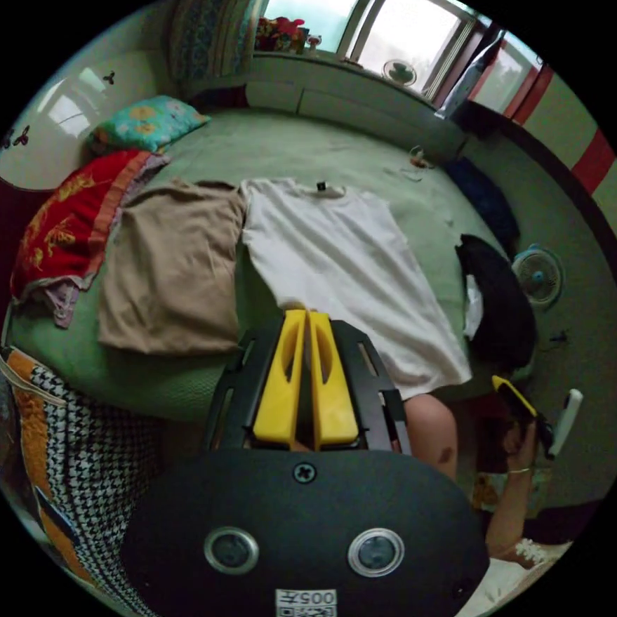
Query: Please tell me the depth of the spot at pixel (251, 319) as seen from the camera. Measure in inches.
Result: 15.0
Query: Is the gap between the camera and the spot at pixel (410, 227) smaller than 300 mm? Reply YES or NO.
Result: NO
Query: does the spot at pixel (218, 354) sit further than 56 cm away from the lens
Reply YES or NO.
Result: NO
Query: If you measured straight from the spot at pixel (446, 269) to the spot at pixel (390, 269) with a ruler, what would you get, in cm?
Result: 24.9
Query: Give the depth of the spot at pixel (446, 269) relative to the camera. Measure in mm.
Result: 577
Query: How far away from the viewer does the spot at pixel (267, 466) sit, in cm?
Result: 4.5
